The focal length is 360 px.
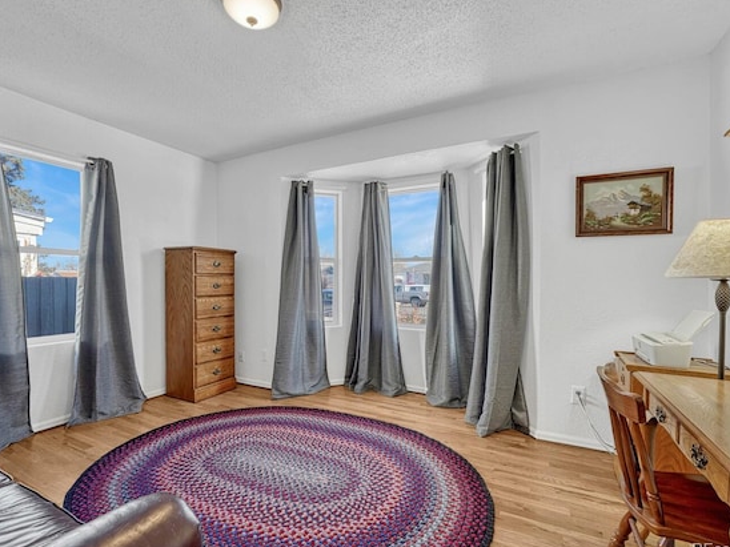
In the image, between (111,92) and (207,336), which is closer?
(111,92)

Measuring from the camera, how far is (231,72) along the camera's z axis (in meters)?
2.35

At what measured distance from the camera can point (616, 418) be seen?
4.30ft

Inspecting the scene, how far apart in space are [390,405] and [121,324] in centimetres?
255

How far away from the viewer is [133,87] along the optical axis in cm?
248

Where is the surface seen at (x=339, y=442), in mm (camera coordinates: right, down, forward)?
(-191, 1213, 2552)

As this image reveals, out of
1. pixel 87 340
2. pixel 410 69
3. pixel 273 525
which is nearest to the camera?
pixel 273 525

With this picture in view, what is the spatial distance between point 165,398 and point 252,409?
102cm

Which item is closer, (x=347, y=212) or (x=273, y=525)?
(x=273, y=525)

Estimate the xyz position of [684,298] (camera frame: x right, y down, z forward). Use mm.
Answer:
(2005, 161, 2338)

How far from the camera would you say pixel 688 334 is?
194 centimetres

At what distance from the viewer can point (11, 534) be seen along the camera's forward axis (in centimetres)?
102

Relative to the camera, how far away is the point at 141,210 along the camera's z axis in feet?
11.2

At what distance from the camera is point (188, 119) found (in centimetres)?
302

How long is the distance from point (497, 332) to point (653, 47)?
2011 millimetres

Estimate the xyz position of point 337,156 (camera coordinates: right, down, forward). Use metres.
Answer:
(-0.27, -1.14, 3.48)

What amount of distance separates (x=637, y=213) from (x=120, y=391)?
14.0 feet

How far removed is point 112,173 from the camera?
308 centimetres

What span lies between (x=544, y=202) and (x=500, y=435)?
69.3 inches

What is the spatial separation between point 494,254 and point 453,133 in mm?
1041

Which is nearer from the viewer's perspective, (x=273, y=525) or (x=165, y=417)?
(x=273, y=525)

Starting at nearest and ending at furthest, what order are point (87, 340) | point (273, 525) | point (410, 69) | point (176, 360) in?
point (273, 525), point (410, 69), point (87, 340), point (176, 360)

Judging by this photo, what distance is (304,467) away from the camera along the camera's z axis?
220cm
